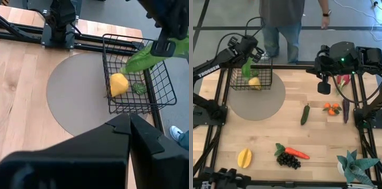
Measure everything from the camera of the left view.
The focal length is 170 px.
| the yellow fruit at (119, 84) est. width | 6.5 centimetres |
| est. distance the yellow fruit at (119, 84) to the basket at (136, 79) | 14.4 centimetres |
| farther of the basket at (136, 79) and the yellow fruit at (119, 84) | the basket |
